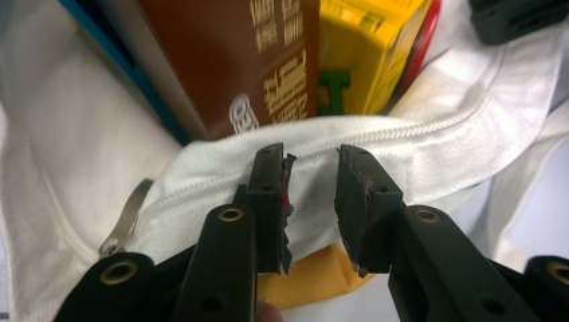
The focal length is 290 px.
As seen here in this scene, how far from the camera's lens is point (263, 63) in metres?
0.10

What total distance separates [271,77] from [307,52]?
0.02 m

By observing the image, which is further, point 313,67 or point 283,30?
point 313,67

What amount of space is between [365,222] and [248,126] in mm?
51

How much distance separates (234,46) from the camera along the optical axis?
3.53 inches

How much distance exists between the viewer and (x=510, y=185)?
0.604 ft

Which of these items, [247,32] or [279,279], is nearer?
[247,32]

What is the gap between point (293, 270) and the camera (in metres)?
0.15

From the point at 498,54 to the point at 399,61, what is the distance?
0.292 feet

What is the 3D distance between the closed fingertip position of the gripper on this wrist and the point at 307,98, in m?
0.04

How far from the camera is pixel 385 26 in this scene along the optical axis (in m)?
0.10

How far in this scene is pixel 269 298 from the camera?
5.80 inches

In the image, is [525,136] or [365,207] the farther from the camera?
[525,136]

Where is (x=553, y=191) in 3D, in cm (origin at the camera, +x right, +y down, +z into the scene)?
(16.9, 1.9, 18.2)

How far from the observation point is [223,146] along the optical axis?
95 mm

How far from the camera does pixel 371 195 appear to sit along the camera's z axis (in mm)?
73

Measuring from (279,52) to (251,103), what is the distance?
0.071 feet

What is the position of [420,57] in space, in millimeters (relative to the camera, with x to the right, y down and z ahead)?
(80, -62, 171)

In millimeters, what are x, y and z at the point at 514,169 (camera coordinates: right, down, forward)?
(150, 6, 189)

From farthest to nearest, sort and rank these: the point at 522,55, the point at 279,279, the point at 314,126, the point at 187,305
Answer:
the point at 522,55, the point at 279,279, the point at 314,126, the point at 187,305

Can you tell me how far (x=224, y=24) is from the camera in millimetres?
83

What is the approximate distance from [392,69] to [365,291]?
0.386 ft

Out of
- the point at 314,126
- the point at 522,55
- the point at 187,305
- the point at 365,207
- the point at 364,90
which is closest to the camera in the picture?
the point at 187,305

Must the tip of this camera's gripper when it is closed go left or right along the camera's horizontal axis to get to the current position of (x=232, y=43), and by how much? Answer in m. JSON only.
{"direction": "left", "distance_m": 0.026}

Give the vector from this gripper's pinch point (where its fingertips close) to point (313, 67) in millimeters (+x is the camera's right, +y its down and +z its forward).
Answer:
(2, -42, 14)

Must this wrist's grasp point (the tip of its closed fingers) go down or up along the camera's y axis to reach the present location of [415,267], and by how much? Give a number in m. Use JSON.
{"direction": "down", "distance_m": 0.020}

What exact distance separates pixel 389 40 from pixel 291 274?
0.12 m
